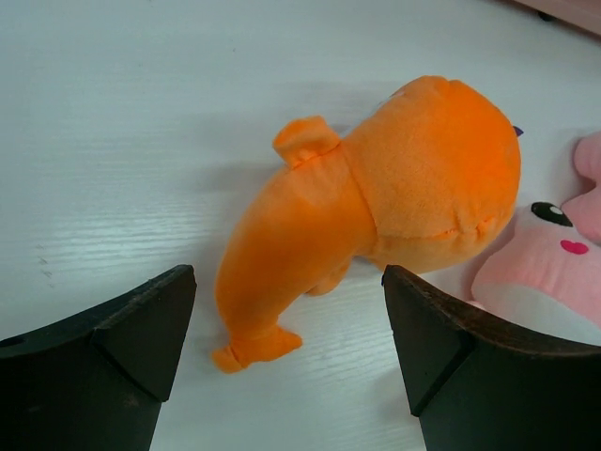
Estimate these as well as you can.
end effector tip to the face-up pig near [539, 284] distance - 17.2 centimetres.
